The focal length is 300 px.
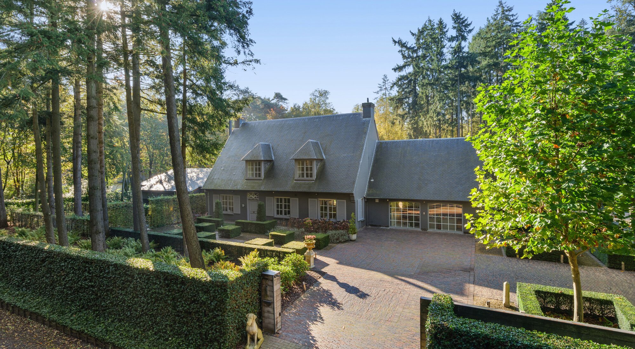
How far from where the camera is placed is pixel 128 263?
7688mm

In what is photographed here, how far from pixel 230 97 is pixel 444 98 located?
2420 cm

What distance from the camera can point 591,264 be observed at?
12430 mm

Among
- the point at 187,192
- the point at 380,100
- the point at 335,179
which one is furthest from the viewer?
the point at 380,100

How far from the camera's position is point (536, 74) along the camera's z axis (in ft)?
20.1

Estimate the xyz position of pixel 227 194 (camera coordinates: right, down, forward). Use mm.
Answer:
(-6961, 1578, 22938)

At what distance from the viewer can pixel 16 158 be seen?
21172 mm

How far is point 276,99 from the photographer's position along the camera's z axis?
61.8m

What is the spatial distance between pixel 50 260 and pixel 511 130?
13028 millimetres

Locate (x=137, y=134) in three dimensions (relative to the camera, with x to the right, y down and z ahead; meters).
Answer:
(-6.77, -1.51, 11.18)

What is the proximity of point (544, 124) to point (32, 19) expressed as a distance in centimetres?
1446

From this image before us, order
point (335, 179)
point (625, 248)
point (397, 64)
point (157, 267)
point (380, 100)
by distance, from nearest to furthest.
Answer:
1. point (625, 248)
2. point (157, 267)
3. point (335, 179)
4. point (397, 64)
5. point (380, 100)

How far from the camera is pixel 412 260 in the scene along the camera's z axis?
13.2m

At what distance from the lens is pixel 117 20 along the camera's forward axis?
9859 millimetres

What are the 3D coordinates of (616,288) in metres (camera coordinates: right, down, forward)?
(9.99, 3.83, 9.96)

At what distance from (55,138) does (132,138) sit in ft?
10.3

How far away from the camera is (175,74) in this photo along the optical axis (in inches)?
487

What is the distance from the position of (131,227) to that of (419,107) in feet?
98.1

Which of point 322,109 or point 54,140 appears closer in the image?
point 54,140

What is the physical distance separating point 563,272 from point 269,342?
1147 cm

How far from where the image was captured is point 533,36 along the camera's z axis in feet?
20.6

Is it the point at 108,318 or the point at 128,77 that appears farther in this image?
the point at 128,77

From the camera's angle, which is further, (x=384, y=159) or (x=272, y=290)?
(x=384, y=159)
